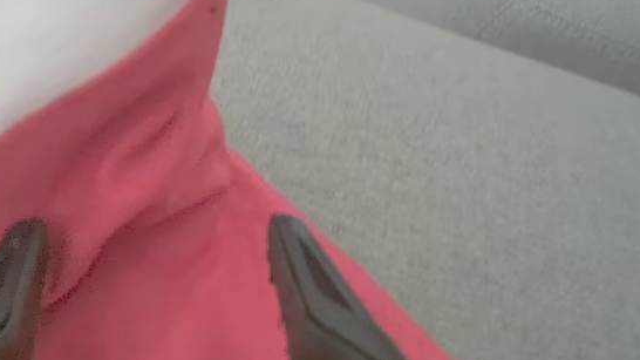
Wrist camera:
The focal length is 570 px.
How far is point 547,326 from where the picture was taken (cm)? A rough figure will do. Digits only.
21
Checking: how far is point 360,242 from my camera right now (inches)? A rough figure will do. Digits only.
8
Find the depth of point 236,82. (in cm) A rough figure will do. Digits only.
26
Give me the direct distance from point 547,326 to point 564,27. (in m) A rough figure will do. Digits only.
0.37
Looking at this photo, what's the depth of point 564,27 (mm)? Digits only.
522
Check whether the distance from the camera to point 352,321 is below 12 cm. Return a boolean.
True
